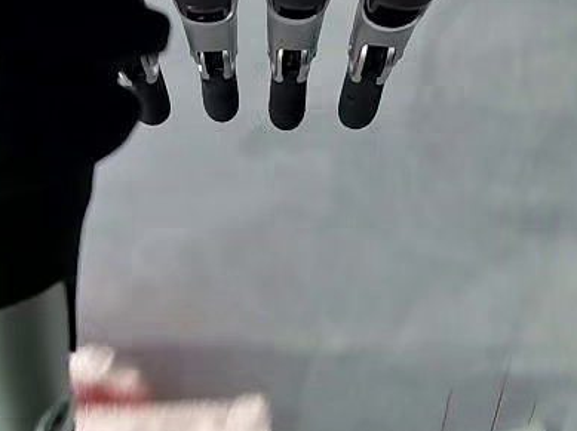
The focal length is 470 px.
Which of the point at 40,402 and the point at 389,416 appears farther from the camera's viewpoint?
the point at 389,416

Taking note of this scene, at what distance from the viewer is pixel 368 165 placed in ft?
0.90

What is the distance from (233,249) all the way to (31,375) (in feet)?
0.57

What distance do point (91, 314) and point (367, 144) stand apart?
0.17 meters

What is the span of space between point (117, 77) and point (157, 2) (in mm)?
146

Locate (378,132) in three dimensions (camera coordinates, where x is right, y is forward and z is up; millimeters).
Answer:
(52, 272, 47)

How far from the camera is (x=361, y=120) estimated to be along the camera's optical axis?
0.17 metres

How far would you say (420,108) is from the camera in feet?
0.93

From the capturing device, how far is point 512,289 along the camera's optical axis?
36.5 cm

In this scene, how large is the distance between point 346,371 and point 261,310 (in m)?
0.08

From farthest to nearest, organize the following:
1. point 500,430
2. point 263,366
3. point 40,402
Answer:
point 500,430
point 263,366
point 40,402

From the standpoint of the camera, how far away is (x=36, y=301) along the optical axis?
6.5cm

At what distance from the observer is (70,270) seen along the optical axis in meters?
0.07

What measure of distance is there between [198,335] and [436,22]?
8.61 inches

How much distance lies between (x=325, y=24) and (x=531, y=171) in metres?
0.20

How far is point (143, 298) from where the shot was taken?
223 millimetres

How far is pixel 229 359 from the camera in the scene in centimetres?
25.5

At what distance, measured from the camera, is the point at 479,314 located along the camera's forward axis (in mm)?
353

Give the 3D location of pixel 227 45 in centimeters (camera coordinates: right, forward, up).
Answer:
(-1.8, 13.7, 5.0)

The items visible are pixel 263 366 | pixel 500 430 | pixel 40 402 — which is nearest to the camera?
pixel 40 402

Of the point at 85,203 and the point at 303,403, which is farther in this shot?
the point at 303,403

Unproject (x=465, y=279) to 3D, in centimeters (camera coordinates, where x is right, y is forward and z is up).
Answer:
(12.4, 33.7, -4.5)

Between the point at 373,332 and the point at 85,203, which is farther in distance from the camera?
the point at 373,332
